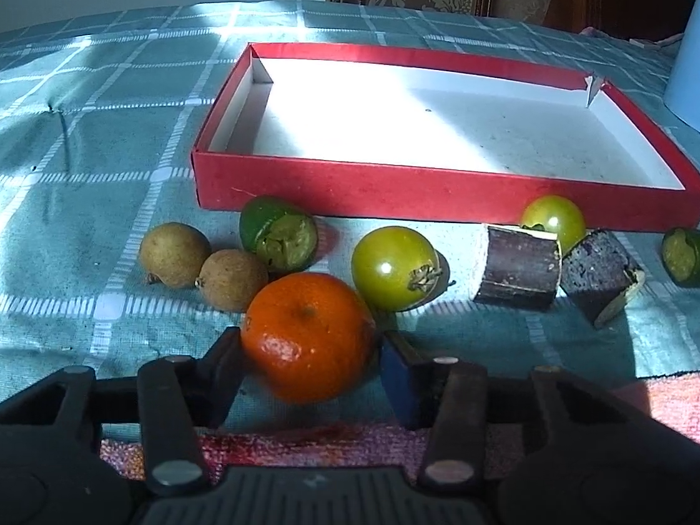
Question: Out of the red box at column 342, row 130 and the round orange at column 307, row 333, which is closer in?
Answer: The round orange.

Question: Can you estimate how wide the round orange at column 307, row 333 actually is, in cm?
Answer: 3.9 cm.

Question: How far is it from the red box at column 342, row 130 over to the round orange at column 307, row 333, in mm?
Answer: 194 mm.

